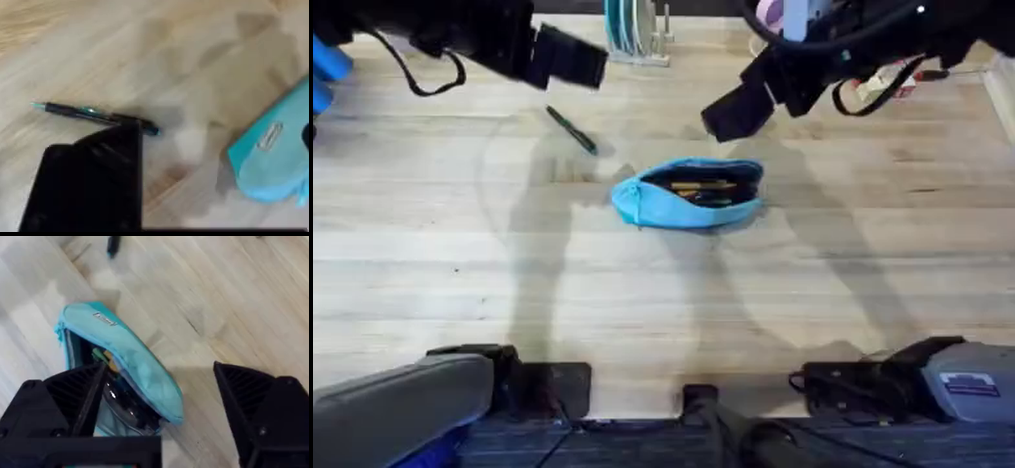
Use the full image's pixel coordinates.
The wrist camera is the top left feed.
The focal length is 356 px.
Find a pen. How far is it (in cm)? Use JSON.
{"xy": [96, 116], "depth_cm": 39.7}
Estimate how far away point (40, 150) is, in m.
0.393
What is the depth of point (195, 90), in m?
0.419
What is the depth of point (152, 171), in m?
0.401
